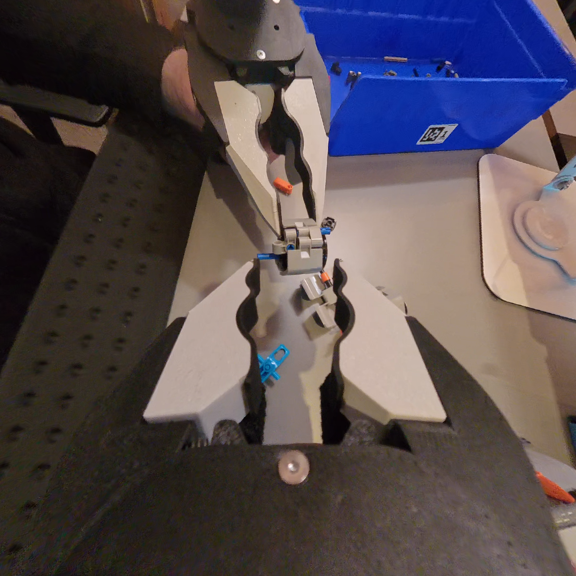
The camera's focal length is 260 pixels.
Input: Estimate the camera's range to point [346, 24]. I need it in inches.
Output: 14.0 in
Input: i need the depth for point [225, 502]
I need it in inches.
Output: 1.8 in
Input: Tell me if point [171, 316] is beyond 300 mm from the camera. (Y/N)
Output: N
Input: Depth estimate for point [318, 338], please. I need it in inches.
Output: 10.0 in
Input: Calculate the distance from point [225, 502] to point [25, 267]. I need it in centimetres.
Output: 26.0 cm
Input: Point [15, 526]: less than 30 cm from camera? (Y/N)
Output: Y
